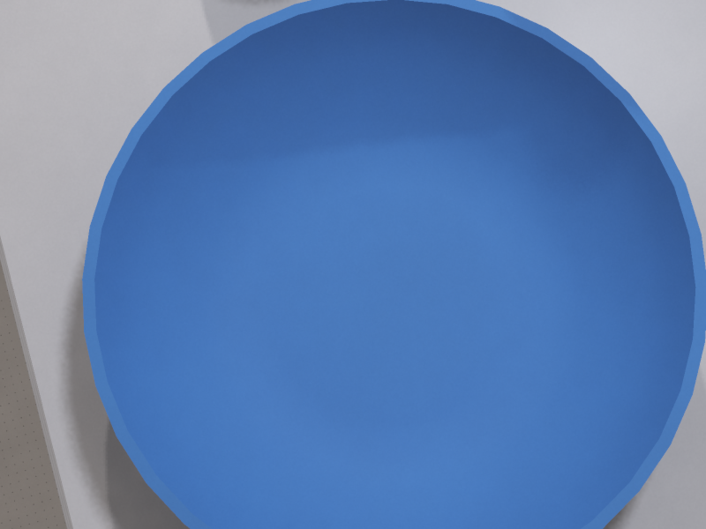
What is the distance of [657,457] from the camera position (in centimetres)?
30.9

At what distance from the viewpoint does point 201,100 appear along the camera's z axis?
33.3cm

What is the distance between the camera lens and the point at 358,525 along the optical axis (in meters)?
0.323

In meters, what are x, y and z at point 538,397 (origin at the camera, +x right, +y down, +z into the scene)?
(0.048, 0.034, 0.337)

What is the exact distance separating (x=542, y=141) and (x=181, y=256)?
0.099m

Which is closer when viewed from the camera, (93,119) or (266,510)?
(266,510)

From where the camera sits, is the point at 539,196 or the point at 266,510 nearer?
the point at 266,510

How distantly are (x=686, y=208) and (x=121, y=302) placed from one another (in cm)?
14.1

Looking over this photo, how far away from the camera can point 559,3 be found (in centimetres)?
36.4

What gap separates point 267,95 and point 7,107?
7.5cm

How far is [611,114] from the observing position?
32.9 centimetres

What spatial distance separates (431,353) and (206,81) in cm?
9.1

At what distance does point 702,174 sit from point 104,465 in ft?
0.583

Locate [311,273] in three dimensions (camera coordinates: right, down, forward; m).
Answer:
(-0.011, 0.002, 0.346)

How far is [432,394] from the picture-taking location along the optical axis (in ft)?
1.115

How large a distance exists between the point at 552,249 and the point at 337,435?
0.075m

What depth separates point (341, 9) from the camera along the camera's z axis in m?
0.332

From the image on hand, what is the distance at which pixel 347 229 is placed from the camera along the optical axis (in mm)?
348

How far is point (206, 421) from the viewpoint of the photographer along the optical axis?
0.330 meters

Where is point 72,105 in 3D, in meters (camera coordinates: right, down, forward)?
(-0.077, -0.044, 0.359)
